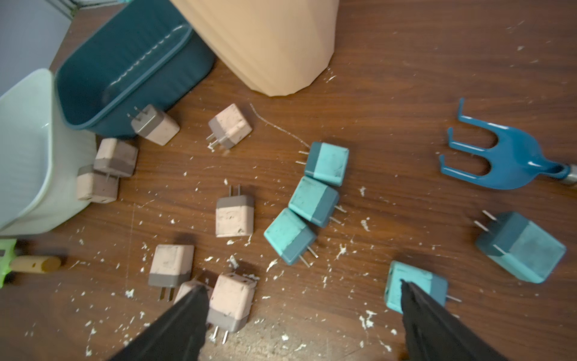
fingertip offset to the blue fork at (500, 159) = right by 0.22 metres, then up by 0.01 metres, then forward by 0.14 metres
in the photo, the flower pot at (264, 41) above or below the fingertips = above
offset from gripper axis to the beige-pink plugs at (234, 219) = left by 0.07 metres, then down by 0.06 metres
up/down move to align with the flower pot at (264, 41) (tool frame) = up by 0.12 metres
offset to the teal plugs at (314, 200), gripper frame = right by 0.02 metres, then down by 0.03 metres, then forward by 0.13 metres
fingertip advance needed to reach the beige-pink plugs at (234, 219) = 0.14 metres
